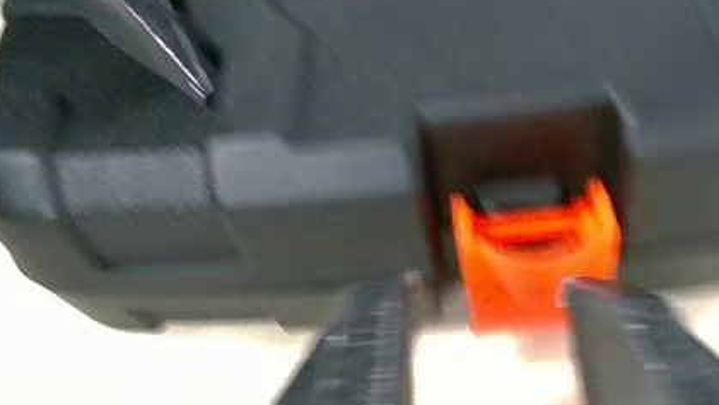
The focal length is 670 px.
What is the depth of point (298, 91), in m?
0.129
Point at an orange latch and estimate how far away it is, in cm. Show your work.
Position in the image: (533, 250)
Edges: (460, 268), (618, 248)
Size in the image = √((618 - 460)² + (268 - 248)²) = 159 px
Actual size ≈ 3.2 cm
Distance from the camera = focal length · actual size / size in the image = 670 · 3.2 / 159 = 13.5 cm
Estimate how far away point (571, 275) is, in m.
0.126
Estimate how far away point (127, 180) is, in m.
0.128
